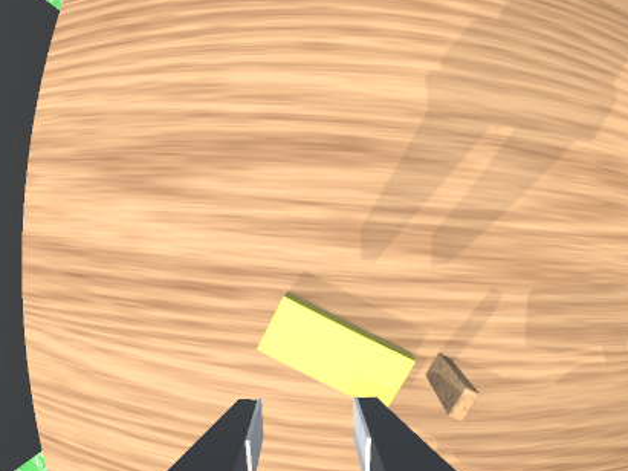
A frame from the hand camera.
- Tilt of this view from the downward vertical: 4°
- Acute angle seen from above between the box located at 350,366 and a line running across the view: 27°
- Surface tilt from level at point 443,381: 90°
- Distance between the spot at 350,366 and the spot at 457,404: 0.06 m
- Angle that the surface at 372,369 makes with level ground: 0°
